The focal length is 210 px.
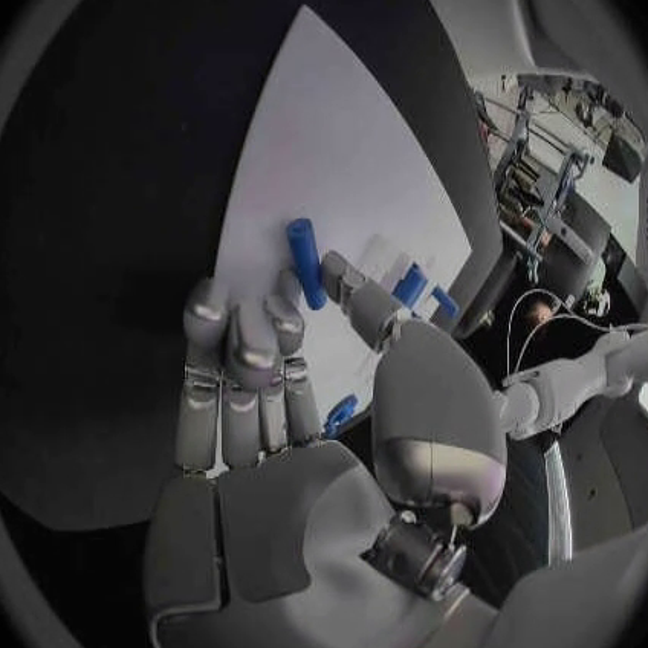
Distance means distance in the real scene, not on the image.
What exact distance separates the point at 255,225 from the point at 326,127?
0.055m

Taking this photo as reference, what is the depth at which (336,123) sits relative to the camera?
0.286 ft

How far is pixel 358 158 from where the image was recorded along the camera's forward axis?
10.6 cm

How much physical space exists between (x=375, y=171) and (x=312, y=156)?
4.7 cm

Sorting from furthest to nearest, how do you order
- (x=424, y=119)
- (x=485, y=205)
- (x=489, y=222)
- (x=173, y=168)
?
(x=489, y=222) > (x=485, y=205) > (x=424, y=119) > (x=173, y=168)

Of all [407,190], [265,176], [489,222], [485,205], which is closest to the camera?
[265,176]

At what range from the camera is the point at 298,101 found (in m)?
0.073

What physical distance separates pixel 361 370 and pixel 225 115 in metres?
0.288

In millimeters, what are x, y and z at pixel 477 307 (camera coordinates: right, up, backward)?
(1022, 86, -1140)

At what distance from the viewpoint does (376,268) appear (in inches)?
6.91

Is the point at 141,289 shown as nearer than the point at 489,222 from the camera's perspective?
Yes

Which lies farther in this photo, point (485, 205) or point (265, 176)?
point (485, 205)

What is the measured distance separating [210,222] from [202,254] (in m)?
0.015

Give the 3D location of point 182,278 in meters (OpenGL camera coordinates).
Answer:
(-0.077, 0.020, -0.096)

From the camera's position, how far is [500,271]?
99.7 centimetres

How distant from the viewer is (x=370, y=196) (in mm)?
127

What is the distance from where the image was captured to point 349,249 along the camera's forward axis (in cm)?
14.6

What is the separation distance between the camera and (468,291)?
47.2 centimetres

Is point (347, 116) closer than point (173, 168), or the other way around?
point (173, 168)

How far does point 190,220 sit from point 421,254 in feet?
0.689

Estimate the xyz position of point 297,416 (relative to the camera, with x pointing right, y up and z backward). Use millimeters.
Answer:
(-14, -39, -104)

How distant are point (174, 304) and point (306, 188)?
92mm

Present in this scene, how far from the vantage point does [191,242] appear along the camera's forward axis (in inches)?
3.48
